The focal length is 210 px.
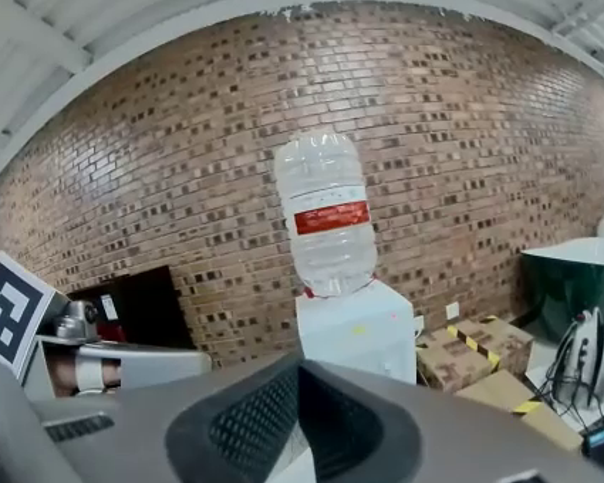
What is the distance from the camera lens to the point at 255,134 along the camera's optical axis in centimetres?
99.3

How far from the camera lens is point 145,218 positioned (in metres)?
1.03

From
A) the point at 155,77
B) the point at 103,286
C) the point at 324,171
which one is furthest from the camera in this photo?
the point at 155,77

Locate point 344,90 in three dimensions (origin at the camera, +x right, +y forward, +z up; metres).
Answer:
(0.221, 0.973, 0.784)

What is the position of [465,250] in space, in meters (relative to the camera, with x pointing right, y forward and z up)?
(0.938, 1.061, -0.049)

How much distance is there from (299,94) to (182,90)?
25.64 inches

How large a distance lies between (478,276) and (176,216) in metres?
1.75

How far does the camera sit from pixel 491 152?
99.9 cm

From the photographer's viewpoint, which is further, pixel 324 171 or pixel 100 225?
pixel 100 225

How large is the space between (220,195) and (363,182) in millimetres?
743

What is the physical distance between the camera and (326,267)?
21.23 inches

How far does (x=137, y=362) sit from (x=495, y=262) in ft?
5.33

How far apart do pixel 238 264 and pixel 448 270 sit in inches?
45.39

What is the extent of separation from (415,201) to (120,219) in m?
1.65

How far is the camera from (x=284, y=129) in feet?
3.26

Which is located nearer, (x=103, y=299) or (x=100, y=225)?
(x=103, y=299)

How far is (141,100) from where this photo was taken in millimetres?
957

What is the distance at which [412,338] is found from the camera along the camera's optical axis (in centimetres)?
50.1

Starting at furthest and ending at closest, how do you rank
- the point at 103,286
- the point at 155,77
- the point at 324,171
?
the point at 155,77 → the point at 103,286 → the point at 324,171

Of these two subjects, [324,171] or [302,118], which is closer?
[324,171]

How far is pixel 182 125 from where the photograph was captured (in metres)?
0.98

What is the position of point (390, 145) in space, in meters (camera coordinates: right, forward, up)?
(0.449, 1.004, 0.491)

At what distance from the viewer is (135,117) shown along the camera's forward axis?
967 mm
